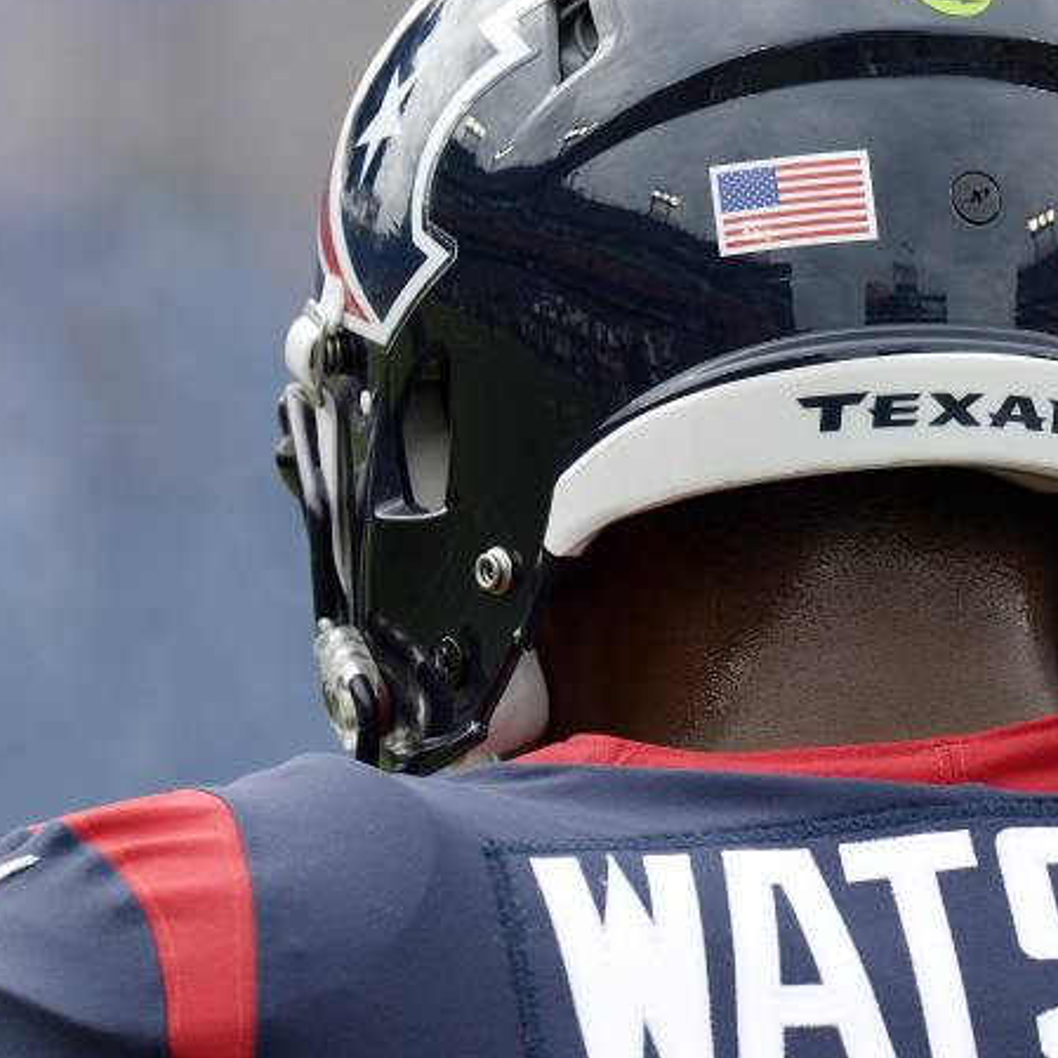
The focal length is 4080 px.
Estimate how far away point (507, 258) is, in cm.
113.5
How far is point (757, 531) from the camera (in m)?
1.086
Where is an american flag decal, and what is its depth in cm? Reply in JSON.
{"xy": [792, 201], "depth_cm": 110.7}
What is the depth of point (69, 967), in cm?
91.9
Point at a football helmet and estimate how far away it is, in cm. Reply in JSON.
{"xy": [745, 258], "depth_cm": 110.1}
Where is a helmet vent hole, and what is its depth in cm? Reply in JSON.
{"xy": [427, 441], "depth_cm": 119.8}
